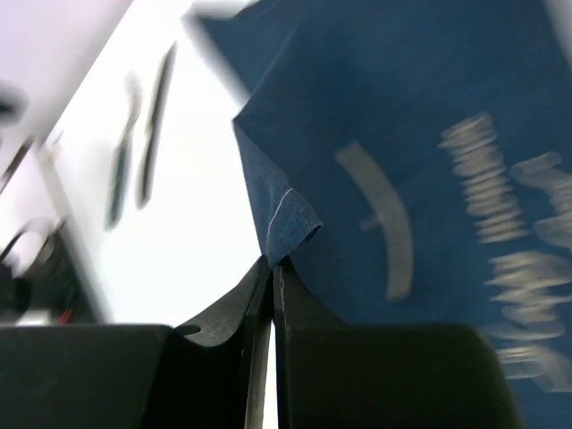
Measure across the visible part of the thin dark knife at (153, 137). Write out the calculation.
Actual size ≈ 21.5 cm
Opposite edges: (141, 208), (168, 51)
Size in pixels = √((168 − 141)² + (208 − 51)²) = 159 px
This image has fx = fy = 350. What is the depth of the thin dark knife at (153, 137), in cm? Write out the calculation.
Distance from the camera = focal length × actual size / size in pixels = 350 × 21.5 / 159 = 47.3 cm
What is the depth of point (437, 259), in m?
0.269
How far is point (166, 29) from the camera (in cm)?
48.3
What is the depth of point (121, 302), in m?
0.453
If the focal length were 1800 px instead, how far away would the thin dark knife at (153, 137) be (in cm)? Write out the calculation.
Distance from the camera = focal length × actual size / size in pixels = 1800 × 21.5 / 159 = 243.4 cm
